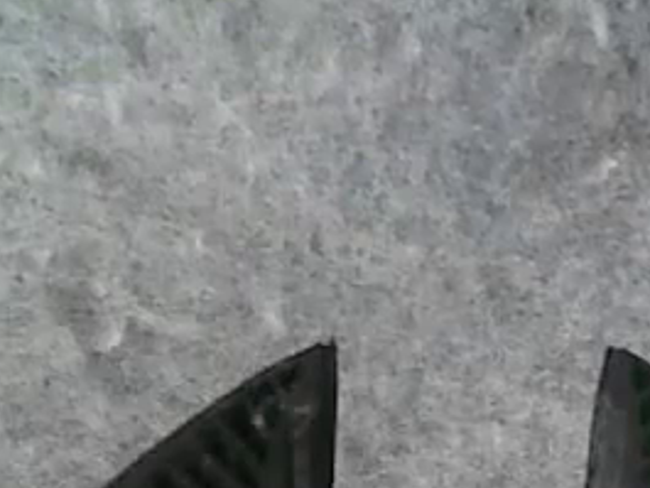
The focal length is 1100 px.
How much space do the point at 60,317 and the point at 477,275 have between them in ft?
0.204

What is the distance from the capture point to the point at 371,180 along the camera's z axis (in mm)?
161

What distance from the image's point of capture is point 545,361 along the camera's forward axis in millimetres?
171

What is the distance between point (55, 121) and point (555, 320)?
0.259 feet

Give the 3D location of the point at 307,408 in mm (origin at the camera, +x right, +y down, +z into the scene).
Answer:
(-2, 18, 124)

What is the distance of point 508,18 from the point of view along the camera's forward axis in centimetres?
15.3

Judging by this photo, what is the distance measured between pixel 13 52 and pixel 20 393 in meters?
0.052

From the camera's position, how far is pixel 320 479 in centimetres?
12.7

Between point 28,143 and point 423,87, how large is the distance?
0.183 feet

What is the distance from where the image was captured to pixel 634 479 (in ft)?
0.358

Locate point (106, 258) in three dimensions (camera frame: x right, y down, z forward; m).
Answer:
(-0.032, 0.002, 0.166)

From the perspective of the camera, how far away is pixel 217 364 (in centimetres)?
17.2

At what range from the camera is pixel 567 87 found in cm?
15.6

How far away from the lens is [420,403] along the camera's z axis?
6.85 inches

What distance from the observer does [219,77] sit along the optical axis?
157 mm

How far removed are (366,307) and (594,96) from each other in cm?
4.7

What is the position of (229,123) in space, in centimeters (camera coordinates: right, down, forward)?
(-1.3, -1.7, 15.9)

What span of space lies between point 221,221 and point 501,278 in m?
0.043
